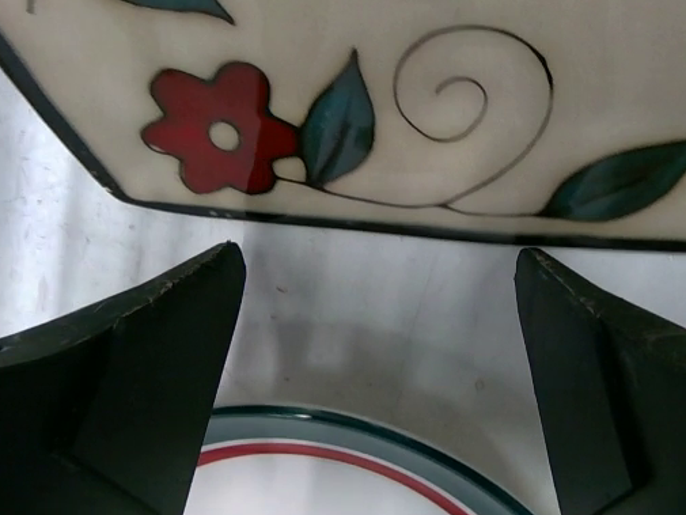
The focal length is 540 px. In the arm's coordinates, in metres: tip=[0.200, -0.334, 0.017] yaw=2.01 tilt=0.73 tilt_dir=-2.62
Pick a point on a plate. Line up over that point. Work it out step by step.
Plate: pixel (284, 464)
Going straight down, the gripper lands at: (379, 252)
Gap right in the image ≈ -0.028 m
Gap up in the image ≈ -0.065 m
Image right, in the arm's axes = (cos(yaw), sin(yaw)) = (cos(2.01), sin(2.01)) = (-0.425, 0.905)
Image up, in the arm's axes = (-sin(yaw), cos(yaw)) = (-0.905, -0.425)
Move = gap right × image right + gap up × image up = -0.028 × (-0.425, 0.905) + (-0.065) × (-0.905, -0.425) = (0.071, 0.002) m
Goal = tip + move = (0.200, -0.334) + (0.071, 0.002) = (0.271, -0.332) m
Length of the move = √(0.071² + 0.002²) = 0.071 m
Lined up before the move (within 0.02 m)? 0.071 ≥ 0.02, so no
